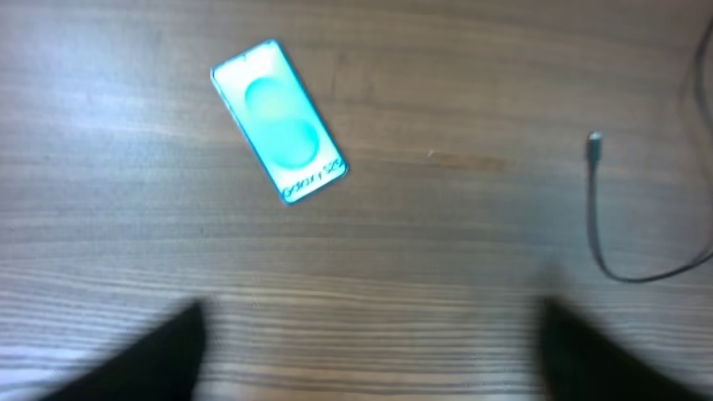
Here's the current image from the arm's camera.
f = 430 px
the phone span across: 6.9 centimetres
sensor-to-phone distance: 39.7 centimetres
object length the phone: 14.5 centimetres
